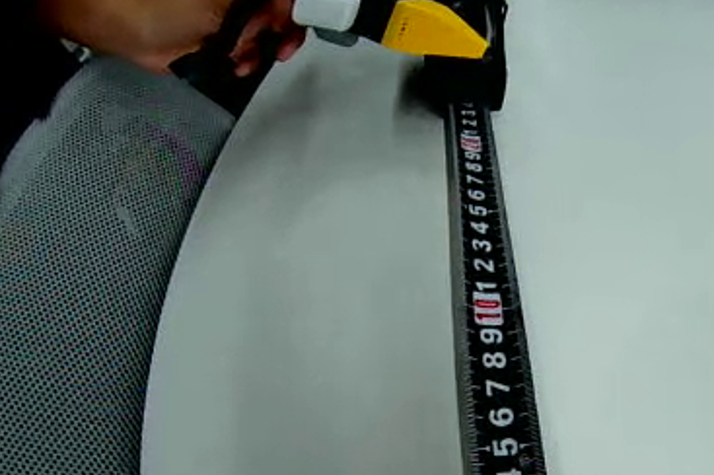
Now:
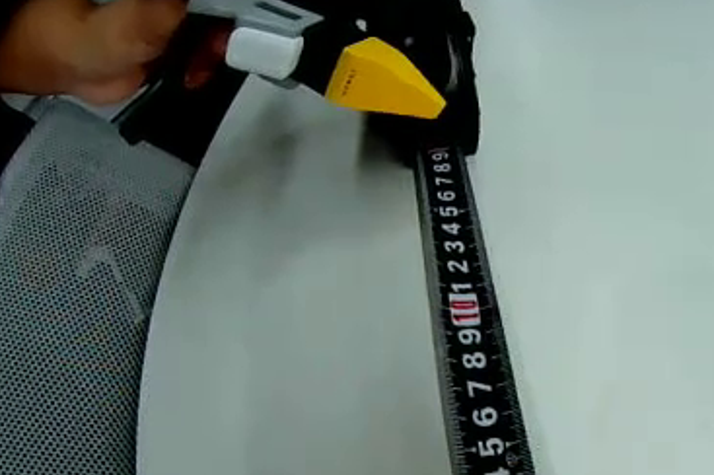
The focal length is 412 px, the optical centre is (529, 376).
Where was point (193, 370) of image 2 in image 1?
[223, 274]
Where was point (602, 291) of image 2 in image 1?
[606, 214]
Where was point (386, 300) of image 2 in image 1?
[416, 213]
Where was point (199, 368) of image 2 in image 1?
[229, 272]
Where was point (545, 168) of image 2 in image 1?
[562, 122]
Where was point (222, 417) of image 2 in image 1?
[248, 311]
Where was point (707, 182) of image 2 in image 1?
[702, 143]
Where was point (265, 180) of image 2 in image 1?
[308, 123]
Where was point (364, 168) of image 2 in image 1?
[402, 115]
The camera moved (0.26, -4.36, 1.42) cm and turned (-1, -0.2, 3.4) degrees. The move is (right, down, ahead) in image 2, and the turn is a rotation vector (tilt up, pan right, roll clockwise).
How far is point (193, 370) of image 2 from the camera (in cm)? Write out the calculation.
Match in image 1: (223, 274)
Lens distortion: too large to triangulate
Depth ≈ 15.2 cm
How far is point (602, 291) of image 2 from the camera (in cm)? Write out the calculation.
Match in image 1: (606, 214)
Lens distortion: too large to triangulate
Depth ≈ 15.4 cm
